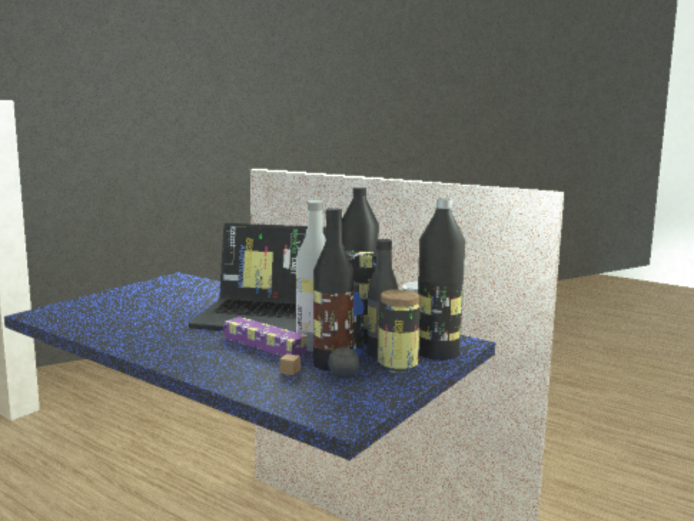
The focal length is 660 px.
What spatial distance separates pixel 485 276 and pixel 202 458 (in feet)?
4.63

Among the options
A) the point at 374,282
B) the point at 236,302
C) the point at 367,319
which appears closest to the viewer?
the point at 374,282

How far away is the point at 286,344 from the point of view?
1305 millimetres

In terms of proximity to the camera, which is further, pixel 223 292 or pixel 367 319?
pixel 223 292

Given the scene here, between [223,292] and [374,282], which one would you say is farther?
[223,292]

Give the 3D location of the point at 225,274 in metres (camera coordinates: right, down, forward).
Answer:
(-0.308, 0.036, 1.668)

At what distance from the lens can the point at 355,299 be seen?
1.31 m

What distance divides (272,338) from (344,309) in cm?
18.2

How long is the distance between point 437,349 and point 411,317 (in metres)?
0.13

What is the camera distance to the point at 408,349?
4.071ft

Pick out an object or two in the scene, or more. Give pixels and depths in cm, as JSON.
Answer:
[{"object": "bottle", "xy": [332, 295], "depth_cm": 122.1}, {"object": "ball", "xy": [344, 362], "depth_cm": 119.2}, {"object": "box", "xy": [265, 337], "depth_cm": 133.7}]

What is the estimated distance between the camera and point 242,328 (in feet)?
4.51

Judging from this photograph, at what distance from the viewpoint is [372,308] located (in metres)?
1.31

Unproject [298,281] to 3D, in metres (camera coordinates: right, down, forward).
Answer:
(-0.098, 0.043, 1.339)

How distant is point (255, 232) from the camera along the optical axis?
1.66 meters

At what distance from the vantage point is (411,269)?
190.7 cm

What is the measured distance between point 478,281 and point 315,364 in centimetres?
68.2

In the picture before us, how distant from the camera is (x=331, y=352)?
4.087 ft
